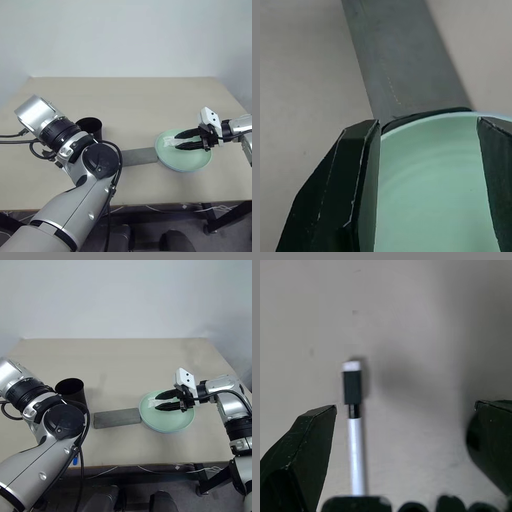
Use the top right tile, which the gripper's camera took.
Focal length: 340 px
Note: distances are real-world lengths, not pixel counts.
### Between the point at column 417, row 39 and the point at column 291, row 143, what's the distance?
9.3 cm

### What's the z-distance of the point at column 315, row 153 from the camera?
18.7 cm

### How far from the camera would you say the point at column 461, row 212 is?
17.4 cm

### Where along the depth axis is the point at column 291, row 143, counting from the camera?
18.9 cm

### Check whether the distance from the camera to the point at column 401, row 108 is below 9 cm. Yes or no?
No

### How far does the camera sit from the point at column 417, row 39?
19.7 cm

